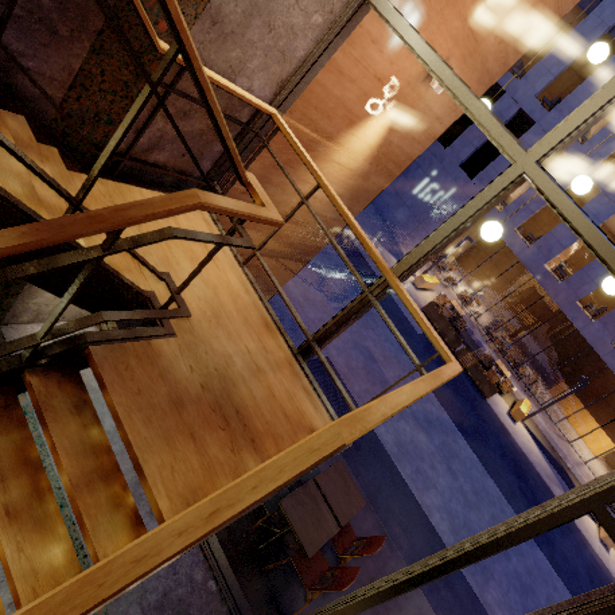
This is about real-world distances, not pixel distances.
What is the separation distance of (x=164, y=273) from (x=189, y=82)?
1575 millimetres

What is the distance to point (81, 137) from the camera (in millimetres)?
3146

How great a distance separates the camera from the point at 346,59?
3971mm

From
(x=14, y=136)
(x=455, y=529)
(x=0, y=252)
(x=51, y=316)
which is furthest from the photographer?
(x=455, y=529)

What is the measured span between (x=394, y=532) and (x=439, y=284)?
1465 cm

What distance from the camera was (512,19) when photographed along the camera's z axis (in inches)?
184

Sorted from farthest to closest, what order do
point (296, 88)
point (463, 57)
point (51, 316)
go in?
point (463, 57) → point (296, 88) → point (51, 316)

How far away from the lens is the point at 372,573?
5937 millimetres

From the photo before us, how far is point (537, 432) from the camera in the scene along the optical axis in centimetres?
1712

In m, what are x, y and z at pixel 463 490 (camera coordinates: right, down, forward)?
(3.72, 4.32, 9.95)

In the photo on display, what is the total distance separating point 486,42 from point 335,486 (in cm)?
558

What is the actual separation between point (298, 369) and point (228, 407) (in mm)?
920

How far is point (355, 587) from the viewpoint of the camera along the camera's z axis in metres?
5.61

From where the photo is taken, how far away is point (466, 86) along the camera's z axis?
2981mm

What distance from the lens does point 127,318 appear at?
8.20ft

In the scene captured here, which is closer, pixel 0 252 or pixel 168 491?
pixel 0 252

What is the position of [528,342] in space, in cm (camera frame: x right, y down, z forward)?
(1289, 203, 2411)

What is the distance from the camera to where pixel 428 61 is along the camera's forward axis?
10.2 feet

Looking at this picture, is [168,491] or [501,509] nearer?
[168,491]

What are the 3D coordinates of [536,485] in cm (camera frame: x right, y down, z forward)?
(741, 573, 1338)

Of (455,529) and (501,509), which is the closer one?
(455,529)

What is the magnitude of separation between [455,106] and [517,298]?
850 inches

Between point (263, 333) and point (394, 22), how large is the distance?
2.66m
